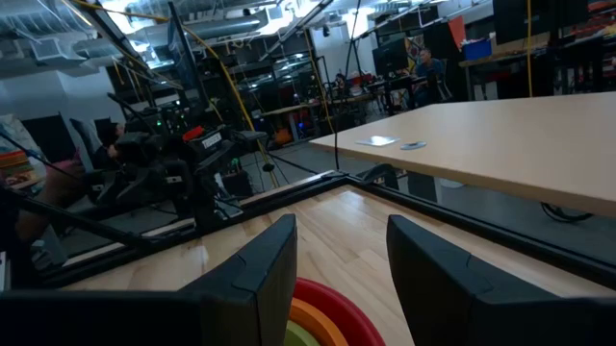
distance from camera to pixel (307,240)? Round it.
Approximately 0.6 m.
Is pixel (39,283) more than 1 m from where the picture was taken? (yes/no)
No.
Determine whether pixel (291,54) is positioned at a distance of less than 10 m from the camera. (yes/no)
Yes.
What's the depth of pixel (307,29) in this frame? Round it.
Approximately 5.6 m.
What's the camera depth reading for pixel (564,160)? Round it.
Approximately 0.5 m.
